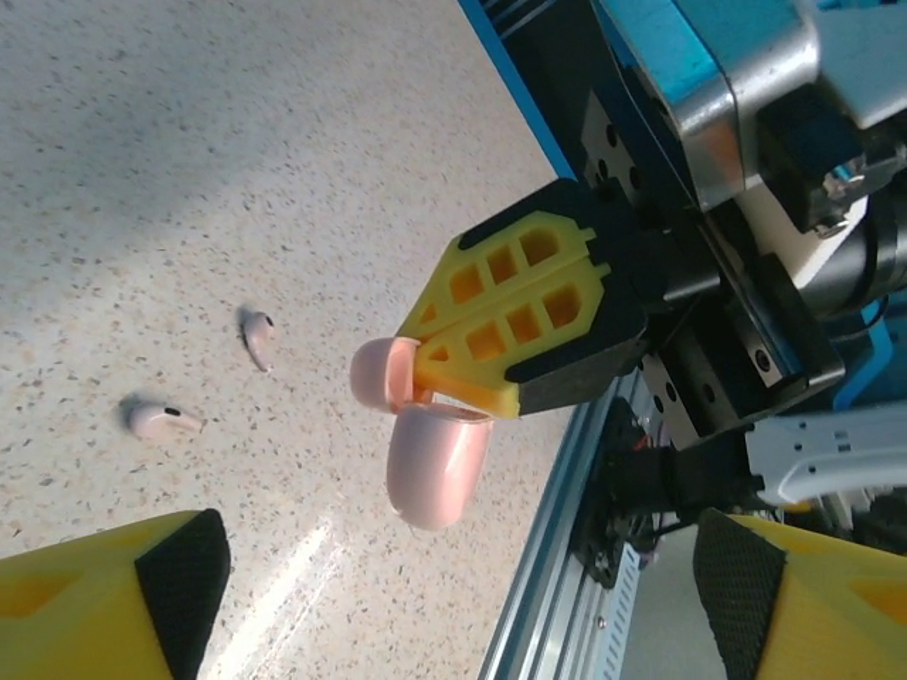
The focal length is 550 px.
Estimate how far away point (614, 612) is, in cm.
50.9
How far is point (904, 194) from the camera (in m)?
0.15
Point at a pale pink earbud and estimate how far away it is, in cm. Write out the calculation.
Location: (260, 326)
Opposite edges: (258, 312), (258, 367)
Span in the image = 367 - 312 = 55 px
Real span ≈ 3.0 cm
Distance = focal length × real span / span in the image = 550 × 3.0 / 55 = 30.0 cm
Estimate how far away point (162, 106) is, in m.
0.30
